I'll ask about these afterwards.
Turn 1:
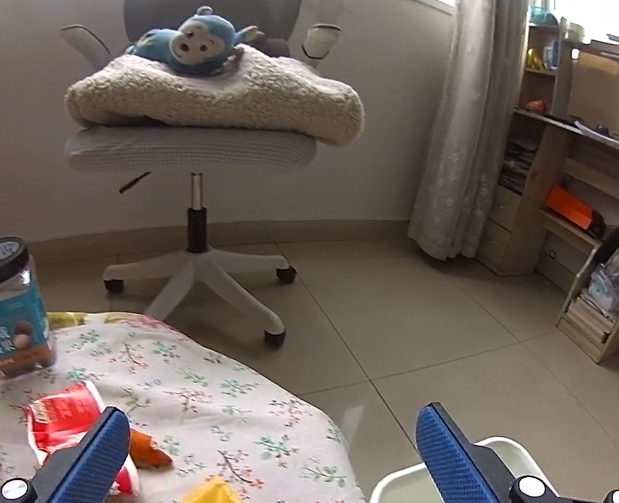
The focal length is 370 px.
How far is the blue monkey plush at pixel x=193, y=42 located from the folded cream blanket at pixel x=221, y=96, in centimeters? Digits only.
13.7
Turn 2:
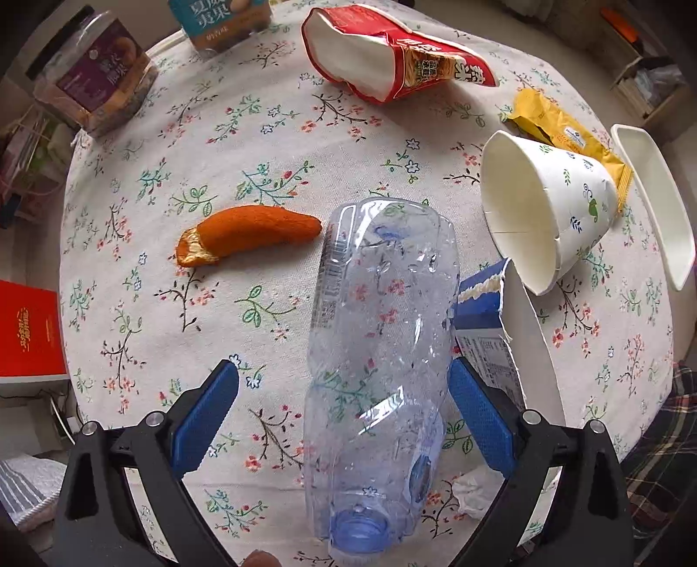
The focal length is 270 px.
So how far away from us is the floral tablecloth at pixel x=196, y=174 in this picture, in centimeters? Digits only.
15.8
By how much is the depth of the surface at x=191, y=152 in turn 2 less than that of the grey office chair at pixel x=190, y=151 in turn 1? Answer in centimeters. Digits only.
43.3
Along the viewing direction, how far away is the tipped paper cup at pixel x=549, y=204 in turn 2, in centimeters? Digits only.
8.8
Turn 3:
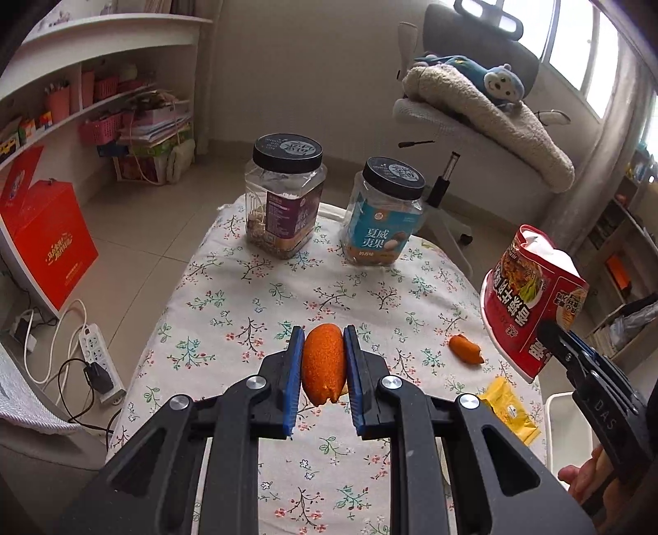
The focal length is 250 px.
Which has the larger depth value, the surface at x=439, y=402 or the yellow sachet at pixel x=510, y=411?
yellow sachet at pixel x=510, y=411
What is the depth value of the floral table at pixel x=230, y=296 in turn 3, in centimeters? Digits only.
32.9
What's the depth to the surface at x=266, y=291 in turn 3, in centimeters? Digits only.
34.8
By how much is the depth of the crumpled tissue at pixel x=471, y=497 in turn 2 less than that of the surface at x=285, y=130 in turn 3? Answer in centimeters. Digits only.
95.8
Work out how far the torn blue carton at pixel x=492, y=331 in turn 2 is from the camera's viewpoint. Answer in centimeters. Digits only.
8.8
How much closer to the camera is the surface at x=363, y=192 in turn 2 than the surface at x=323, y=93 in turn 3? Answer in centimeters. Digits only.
78.4
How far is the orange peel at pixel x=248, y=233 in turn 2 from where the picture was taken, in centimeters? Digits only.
13.2
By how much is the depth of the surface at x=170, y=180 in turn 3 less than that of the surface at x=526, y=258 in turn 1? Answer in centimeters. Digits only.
58.5
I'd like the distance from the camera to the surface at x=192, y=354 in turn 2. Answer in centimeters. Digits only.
14.1
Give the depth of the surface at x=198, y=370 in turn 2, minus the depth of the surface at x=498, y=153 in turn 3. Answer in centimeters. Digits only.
-32.8
